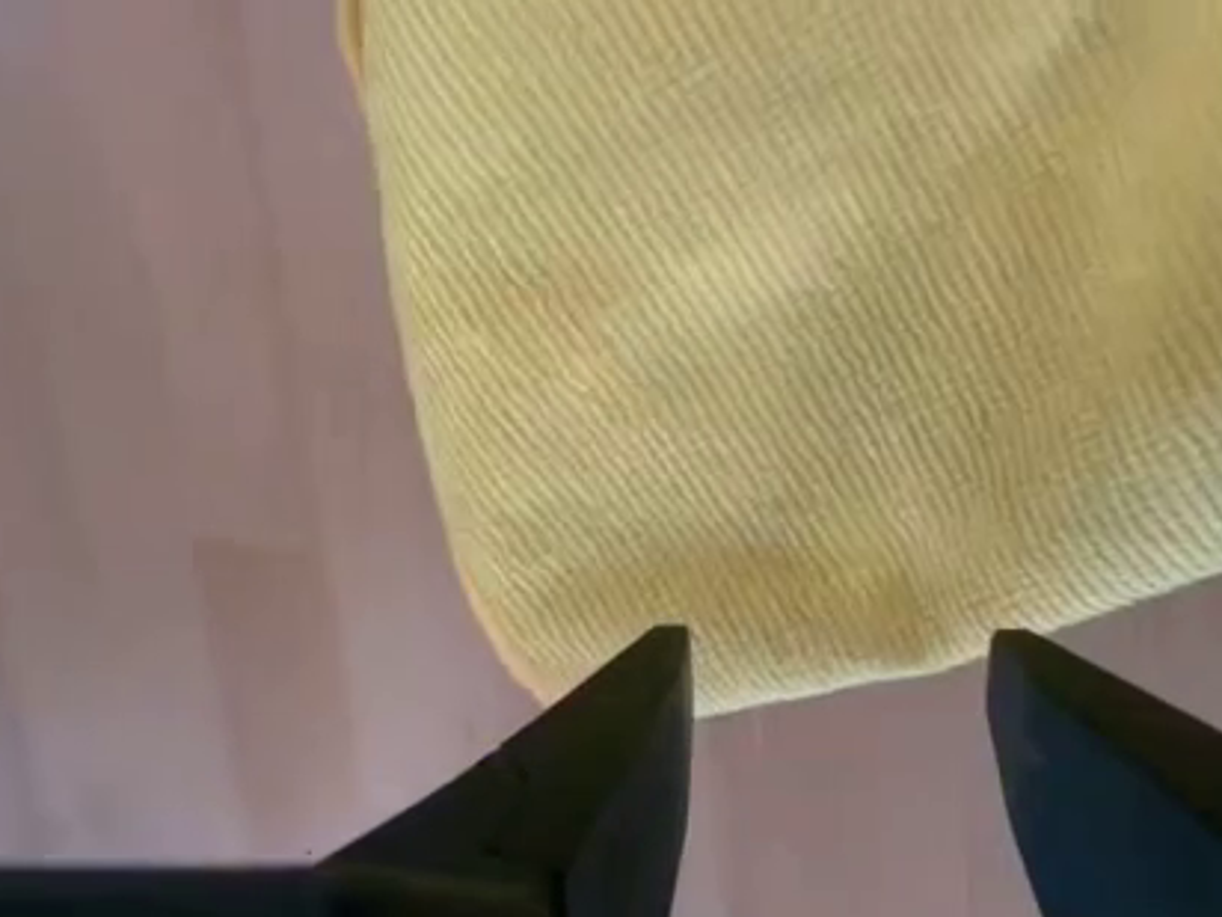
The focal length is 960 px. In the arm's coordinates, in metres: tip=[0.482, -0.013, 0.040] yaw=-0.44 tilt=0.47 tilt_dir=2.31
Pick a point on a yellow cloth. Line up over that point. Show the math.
Yellow cloth: pixel (959, 316)
Going straight down, the gripper lands at: (908, 622)
Error right in the image ≈ 0.006 m
Error up in the image ≈ 0.044 m
Image right, in the arm's axes = (cos(yaw), sin(yaw)) = (cos(-0.44), sin(-0.44)) = (0.905, -0.426)
Image up, in the arm's axes = (-sin(yaw), cos(yaw)) = (0.426, 0.905)
Move = error right × image right + error up × image up = 0.006 × (0.905, -0.426) + 0.044 × (0.426, 0.905) = (0.024, 0.037) m
New position = tip + move = (0.482, -0.013) + (0.024, 0.037) = (0.506, 0.024) m
Length of the move = √(0.024² + 0.037²) = 0.044 m
Lined up already (within 0.02 m)? 0.044 ≥ 0.02, so no
